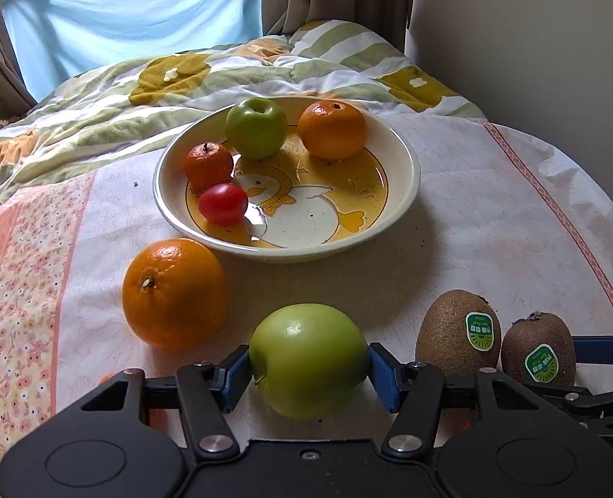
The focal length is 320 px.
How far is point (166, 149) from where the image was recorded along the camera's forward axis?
0.234m

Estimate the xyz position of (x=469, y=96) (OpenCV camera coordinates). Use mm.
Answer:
(563, -548, 925)

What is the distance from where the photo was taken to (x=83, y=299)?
187 millimetres

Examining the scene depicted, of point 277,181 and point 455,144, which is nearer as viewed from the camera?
point 277,181

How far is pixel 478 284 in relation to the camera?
7.85 inches

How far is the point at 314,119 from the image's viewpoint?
240mm

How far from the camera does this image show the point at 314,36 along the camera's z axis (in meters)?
0.936

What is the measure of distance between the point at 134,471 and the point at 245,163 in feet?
0.820

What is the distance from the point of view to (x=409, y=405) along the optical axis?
74 millimetres

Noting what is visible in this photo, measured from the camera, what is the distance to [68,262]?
0.209m

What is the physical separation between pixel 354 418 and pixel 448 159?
0.841 ft

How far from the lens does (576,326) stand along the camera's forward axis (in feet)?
0.579

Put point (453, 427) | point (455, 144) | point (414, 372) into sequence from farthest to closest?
point (455, 144) → point (453, 427) → point (414, 372)

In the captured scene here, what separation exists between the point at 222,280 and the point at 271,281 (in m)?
0.042

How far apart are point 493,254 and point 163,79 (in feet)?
3.003

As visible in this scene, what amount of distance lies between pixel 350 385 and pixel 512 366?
0.327 ft

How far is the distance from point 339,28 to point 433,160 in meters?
0.899

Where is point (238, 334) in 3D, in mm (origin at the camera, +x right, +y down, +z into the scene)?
(-39, 49, 177)

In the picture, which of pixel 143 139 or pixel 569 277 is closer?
pixel 569 277

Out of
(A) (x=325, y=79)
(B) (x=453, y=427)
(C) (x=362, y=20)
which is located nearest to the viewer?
(B) (x=453, y=427)

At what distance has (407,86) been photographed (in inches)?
30.20

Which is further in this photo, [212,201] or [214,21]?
[214,21]

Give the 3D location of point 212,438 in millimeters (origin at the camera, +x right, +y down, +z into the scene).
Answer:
(-21, 41, 59)
